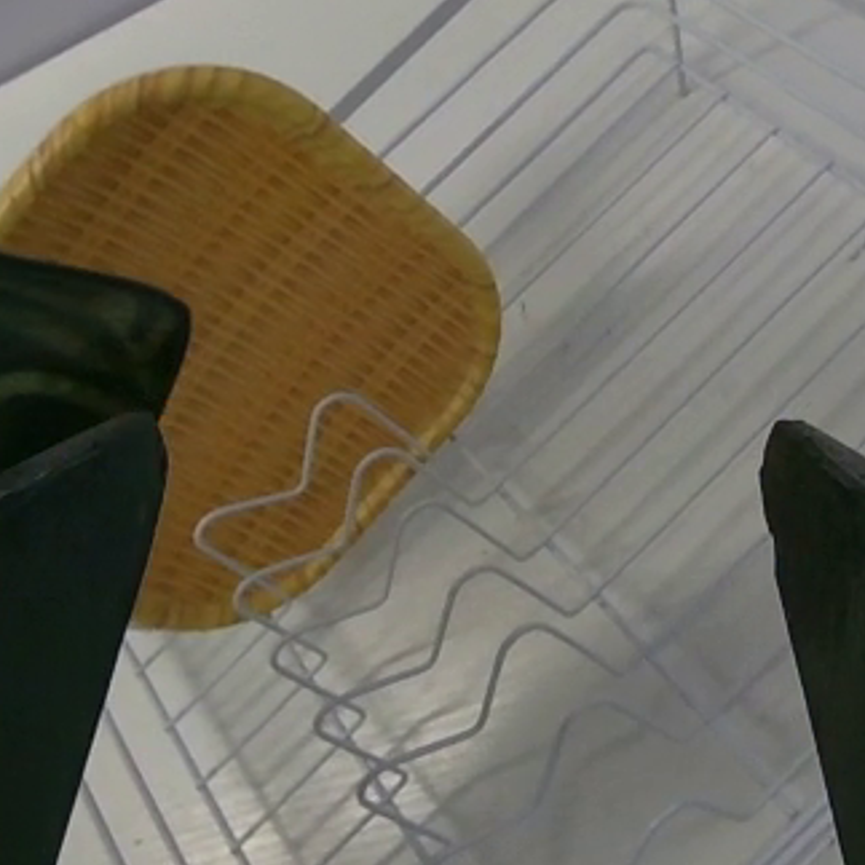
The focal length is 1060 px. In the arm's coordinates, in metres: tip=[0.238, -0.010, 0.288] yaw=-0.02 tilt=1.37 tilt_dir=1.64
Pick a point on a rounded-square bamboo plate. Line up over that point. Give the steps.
Rounded-square bamboo plate: pixel (261, 320)
Going straight down, the gripper lands at: (776, 693)
Error right in the image: about -0.146 m
Error up in the image: about 0.117 m
Image right, in the arm's axes = (cos(yaw), sin(yaw)) = (cos(-0.02), sin(-0.02)) = (1.000, -0.020)
Image up, in the arm's axes = (-sin(yaw), cos(yaw)) = (0.020, 1.000)
Move = error right * image right + error up * image up = -0.146 * (1.000, -0.020) + 0.117 * (0.020, 1.000) = (-0.144, 0.120) m
Target = tip + move = (0.238, -0.010) + (-0.144, 0.120) = (0.094, 0.110) m
Distance to move = sqrt((-0.144)^2 + 0.120^2) = 0.187 m
Lined up to begin with (within 0.02 m)? 0.187 >= 0.02, so no
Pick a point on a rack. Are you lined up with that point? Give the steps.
Rack: pixel (823, 293)
Going straight down, the gripper lands at: (776, 693)
Error right in the image: about 0.037 m
Error up in the image: about 0.155 m
Image right, in the arm's axes = (cos(yaw), sin(yaw)) = (cos(-0.02), sin(-0.02)) = (1.000, -0.020)
Image up, in the arm's axes = (-sin(yaw), cos(yaw)) = (0.020, 1.000)
Move = error right * image right + error up * image up = 0.037 * (1.000, -0.020) + 0.155 * (0.020, 1.000) = (0.040, 0.154) m
Target = tip + move = (0.238, -0.010) + (0.040, 0.154) = (0.278, 0.144) m
Distance to move = sqrt(0.040^2 + 0.154^2) = 0.159 m
Lined up (within 0.02 m)? 0.159 >= 0.02, so no
